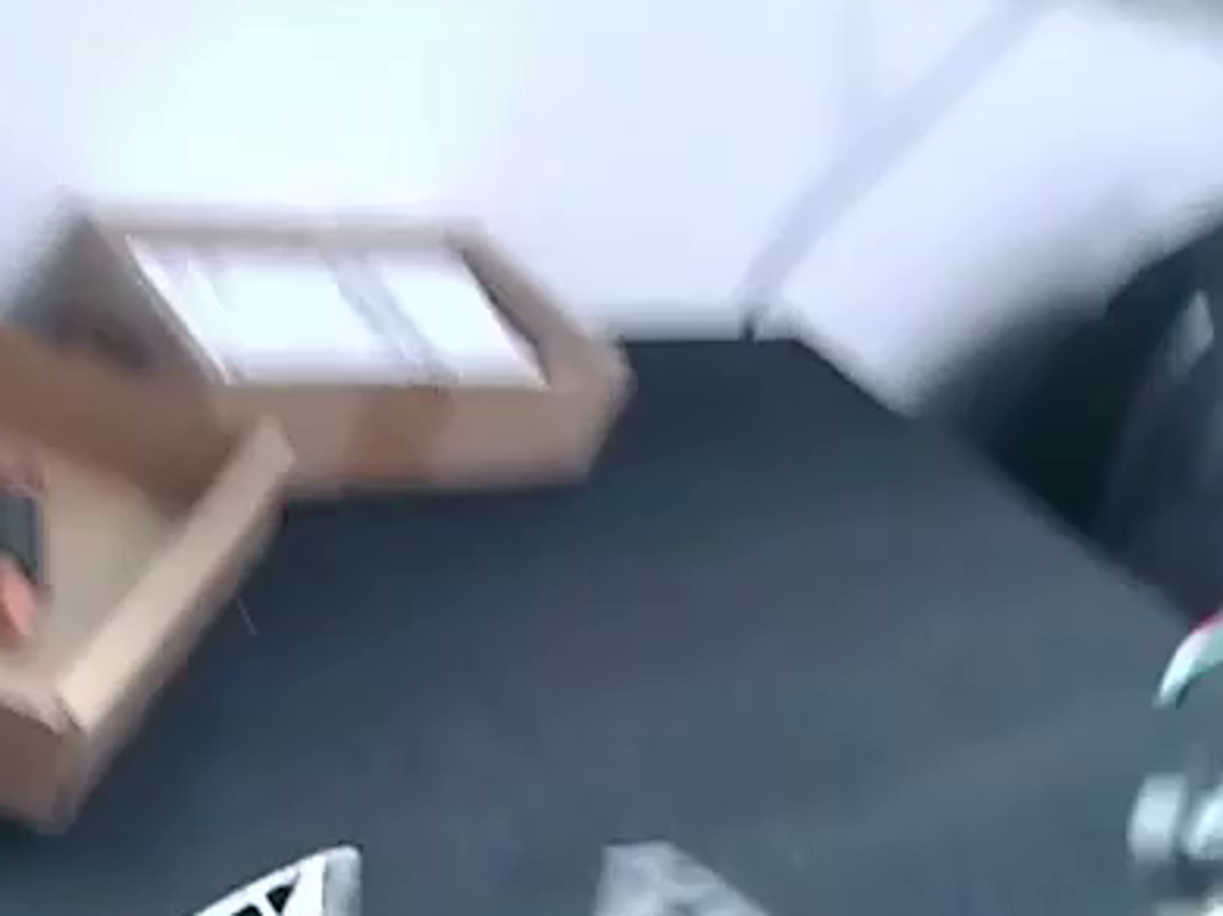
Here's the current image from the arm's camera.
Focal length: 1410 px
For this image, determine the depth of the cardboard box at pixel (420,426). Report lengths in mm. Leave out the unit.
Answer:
561
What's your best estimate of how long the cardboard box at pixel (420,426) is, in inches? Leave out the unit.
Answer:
8.8
